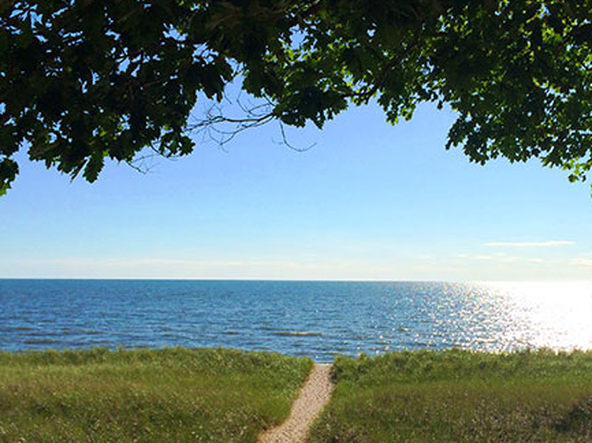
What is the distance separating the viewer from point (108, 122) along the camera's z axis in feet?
15.4

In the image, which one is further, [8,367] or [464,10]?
[8,367]

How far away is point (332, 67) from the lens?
530cm

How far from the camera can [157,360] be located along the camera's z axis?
36392mm

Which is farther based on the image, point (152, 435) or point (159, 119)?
point (152, 435)

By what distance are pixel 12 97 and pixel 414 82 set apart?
16.8ft

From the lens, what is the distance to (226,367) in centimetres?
3373

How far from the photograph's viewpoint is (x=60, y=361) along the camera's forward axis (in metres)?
39.0

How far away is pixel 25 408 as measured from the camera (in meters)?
21.2

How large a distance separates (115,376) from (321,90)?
88.3 ft

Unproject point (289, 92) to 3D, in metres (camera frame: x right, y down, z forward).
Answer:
(-0.05, -1.35, 6.03)

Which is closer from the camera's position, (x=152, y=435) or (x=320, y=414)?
(x=152, y=435)

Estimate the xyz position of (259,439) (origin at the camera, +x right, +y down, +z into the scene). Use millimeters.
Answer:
(-1291, 7724, 19063)

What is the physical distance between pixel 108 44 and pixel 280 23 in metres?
1.15

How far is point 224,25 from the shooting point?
3583mm

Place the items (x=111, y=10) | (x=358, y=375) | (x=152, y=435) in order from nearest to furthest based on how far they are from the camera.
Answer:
(x=111, y=10)
(x=152, y=435)
(x=358, y=375)

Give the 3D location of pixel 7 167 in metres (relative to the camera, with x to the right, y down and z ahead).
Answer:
(-2.09, -0.37, 4.36)

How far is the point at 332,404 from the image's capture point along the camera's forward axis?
24.3 meters

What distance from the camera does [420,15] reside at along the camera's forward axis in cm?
422

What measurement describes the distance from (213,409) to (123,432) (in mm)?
3757

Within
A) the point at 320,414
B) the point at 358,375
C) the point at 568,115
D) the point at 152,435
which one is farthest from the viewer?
the point at 358,375

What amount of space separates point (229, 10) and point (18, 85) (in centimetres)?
141

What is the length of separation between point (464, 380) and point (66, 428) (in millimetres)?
19214
